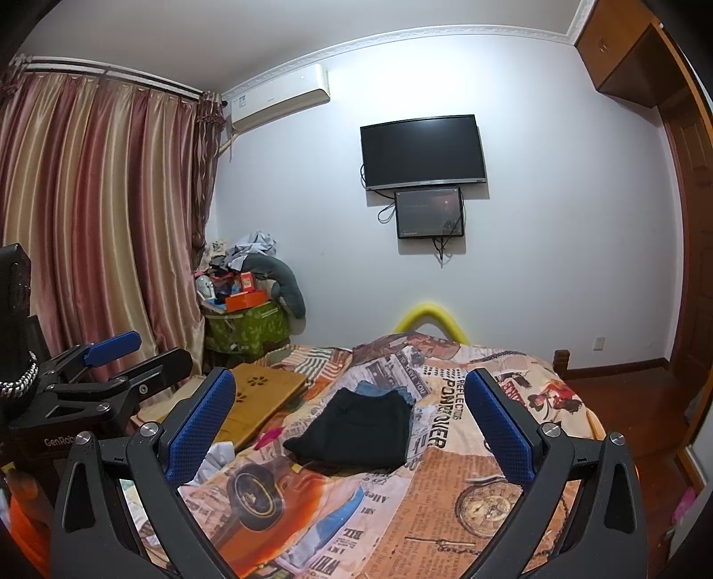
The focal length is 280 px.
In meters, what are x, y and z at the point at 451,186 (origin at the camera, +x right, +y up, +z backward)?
(0.593, 0.624, -1.420)

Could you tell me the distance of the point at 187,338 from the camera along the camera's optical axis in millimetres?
1603

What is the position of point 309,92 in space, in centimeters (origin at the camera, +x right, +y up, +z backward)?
(-26.3, 138.5, -149.9)

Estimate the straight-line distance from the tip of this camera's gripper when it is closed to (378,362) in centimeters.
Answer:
80.8

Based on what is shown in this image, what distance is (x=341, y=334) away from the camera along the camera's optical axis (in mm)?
1919

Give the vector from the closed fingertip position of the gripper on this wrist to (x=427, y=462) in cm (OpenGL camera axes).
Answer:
(15.1, -28.6, -31.6)

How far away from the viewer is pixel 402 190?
1.529m

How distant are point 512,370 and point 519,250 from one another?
101.8 centimetres

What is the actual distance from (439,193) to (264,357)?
1294mm

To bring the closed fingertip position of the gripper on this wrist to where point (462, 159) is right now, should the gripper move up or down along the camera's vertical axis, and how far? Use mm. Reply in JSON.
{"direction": "up", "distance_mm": 816}

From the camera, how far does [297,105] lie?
1650 millimetres

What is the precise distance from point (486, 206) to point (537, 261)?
1.483ft

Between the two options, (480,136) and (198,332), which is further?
(198,332)

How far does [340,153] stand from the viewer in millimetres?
1665

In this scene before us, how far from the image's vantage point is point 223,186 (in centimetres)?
206.1

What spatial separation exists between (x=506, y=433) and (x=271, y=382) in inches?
38.48

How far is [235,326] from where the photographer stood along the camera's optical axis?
165.1cm

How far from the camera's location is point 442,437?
504mm

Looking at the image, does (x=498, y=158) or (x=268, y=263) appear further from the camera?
(x=268, y=263)

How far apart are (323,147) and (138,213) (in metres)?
1.336

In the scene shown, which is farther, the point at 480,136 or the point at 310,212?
the point at 310,212

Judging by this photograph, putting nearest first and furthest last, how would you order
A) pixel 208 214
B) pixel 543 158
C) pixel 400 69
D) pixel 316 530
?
pixel 316 530, pixel 543 158, pixel 400 69, pixel 208 214

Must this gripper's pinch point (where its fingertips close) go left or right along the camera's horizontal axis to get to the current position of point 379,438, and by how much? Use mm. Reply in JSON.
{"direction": "right", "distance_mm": 64}

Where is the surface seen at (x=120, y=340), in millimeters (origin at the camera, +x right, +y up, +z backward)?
(-194, -38, -173)

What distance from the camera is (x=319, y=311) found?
1.941 meters

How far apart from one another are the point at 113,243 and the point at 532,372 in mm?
2081

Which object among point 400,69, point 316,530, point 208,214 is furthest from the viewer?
point 208,214
